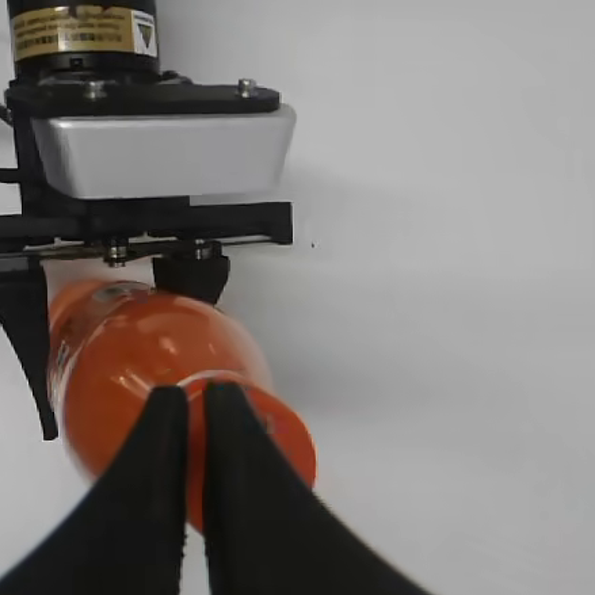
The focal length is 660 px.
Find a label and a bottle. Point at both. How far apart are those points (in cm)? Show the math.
Label: at (86, 27), depth: about 23.2 cm
Bottle: at (125, 338), depth: about 16.6 cm
Offset in the image plane: about 10.6 cm
Depth offset = 23.2 - 16.6 = 6.6 cm
Total distance = sqrt(offset in the image plane^2 + depth offset^2) = sqrt(10.6^2 + 6.6^2) = 12.5 cm
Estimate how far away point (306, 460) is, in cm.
12.2
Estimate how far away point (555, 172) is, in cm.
41.1
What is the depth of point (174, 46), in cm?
36.1
